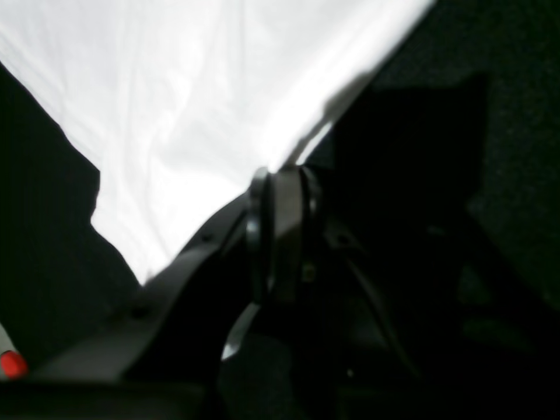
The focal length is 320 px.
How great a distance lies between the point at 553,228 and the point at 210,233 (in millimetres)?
90

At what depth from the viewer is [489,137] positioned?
0.083 metres

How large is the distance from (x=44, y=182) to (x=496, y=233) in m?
0.260

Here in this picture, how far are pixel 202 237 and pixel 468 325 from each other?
87 mm

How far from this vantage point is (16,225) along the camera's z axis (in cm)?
27.6

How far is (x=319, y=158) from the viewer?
0.106 m

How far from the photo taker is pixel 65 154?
7.59 inches

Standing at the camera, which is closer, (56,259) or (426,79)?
(426,79)

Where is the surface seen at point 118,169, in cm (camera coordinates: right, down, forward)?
(-8.4, -2.1, 16.4)

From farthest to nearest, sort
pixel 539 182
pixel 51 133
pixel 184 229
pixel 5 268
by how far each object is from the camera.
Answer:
1. pixel 5 268
2. pixel 51 133
3. pixel 184 229
4. pixel 539 182

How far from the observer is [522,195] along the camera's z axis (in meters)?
0.082

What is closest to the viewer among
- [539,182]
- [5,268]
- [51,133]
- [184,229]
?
[539,182]

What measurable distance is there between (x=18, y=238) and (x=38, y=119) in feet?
0.451

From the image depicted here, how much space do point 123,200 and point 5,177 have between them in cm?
17.7

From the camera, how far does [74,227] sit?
0.211m

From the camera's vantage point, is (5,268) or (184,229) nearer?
(184,229)

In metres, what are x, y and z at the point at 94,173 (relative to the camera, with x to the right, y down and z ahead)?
(-0.104, -0.020, 0.179)

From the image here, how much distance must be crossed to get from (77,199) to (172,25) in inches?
5.13

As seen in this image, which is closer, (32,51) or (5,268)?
(32,51)

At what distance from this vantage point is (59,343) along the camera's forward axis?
0.914 feet

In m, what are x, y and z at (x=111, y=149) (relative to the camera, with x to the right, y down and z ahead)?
(-0.087, -0.031, 0.164)

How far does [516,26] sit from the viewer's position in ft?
0.244

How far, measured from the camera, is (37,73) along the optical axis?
18.8 cm
